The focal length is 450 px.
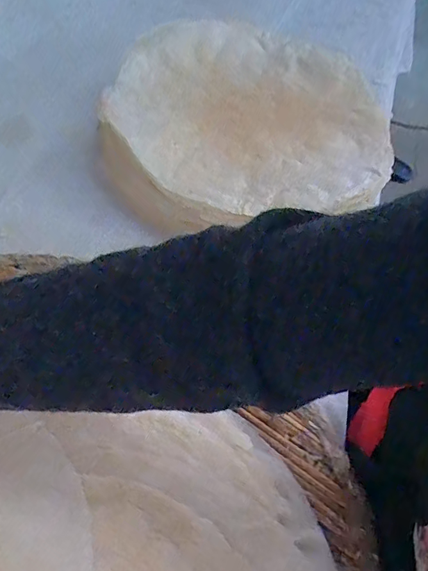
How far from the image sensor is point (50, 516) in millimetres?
324

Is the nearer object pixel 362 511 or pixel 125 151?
pixel 362 511

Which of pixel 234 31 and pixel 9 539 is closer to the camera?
pixel 9 539

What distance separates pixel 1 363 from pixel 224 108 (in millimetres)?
500

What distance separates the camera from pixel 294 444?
0.428 meters

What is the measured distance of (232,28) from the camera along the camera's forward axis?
2.292 ft

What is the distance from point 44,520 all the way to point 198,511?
0.112 m

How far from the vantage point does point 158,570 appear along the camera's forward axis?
318 millimetres

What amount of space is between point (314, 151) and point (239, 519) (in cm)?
45.3

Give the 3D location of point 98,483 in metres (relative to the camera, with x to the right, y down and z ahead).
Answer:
(-0.087, 0.149, 0.342)

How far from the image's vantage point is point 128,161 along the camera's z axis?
1.771 ft

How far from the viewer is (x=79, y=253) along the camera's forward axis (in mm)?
541

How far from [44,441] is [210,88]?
1.716 ft

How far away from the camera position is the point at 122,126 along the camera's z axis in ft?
1.808

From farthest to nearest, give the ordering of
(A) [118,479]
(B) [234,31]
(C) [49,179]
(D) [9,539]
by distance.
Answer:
(B) [234,31]
(C) [49,179]
(A) [118,479]
(D) [9,539]

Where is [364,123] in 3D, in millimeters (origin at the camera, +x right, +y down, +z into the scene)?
(218, -235, 659)

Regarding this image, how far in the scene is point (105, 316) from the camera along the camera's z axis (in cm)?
23.9

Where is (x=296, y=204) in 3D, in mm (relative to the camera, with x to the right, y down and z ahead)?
(100, -97, 545)

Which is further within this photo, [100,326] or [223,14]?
[223,14]

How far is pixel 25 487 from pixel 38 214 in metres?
0.337

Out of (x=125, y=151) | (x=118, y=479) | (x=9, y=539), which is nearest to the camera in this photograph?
(x=9, y=539)

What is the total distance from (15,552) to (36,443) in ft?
0.244

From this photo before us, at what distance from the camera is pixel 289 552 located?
35.1cm
